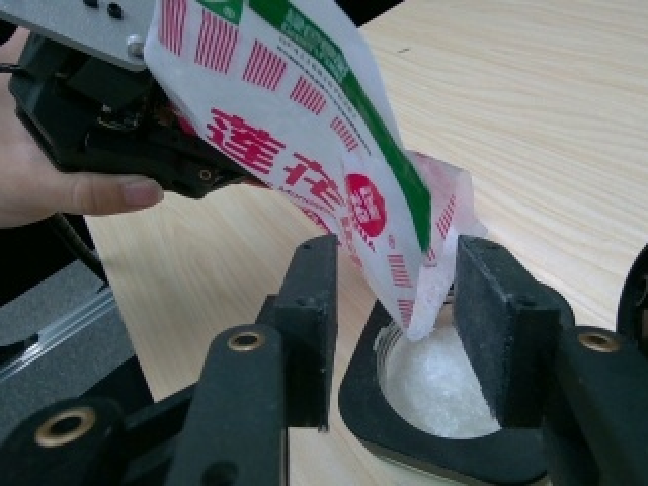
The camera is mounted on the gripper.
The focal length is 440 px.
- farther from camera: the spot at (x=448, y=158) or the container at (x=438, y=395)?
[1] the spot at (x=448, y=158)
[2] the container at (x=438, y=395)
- [1]
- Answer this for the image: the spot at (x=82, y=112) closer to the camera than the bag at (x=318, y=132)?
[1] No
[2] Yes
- [1]
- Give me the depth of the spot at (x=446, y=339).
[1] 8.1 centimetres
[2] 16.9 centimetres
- [2]
